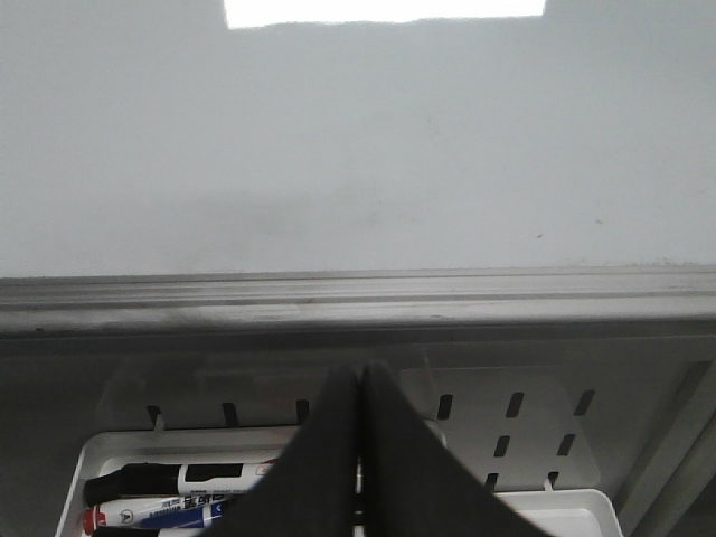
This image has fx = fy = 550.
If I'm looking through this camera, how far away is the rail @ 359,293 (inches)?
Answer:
About 7.8 inches from the camera.
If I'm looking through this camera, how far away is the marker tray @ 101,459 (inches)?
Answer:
About 12.0 inches from the camera.
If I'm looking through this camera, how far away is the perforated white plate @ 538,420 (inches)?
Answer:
About 12.5 inches from the camera.
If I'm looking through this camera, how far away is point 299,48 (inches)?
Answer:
About 8.0 inches from the camera.
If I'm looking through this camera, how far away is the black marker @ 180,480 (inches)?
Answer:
About 11.5 inches from the camera.
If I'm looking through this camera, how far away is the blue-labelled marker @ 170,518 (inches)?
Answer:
About 11.0 inches from the camera.
